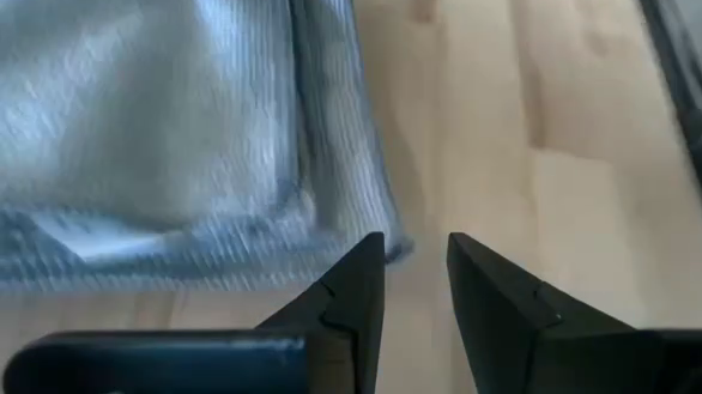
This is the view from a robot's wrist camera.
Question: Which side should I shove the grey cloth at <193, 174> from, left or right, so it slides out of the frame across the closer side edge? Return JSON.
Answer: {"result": "right"}

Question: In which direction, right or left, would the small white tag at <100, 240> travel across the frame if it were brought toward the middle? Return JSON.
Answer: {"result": "right"}

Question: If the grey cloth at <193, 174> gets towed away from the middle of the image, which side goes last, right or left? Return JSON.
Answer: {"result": "right"}

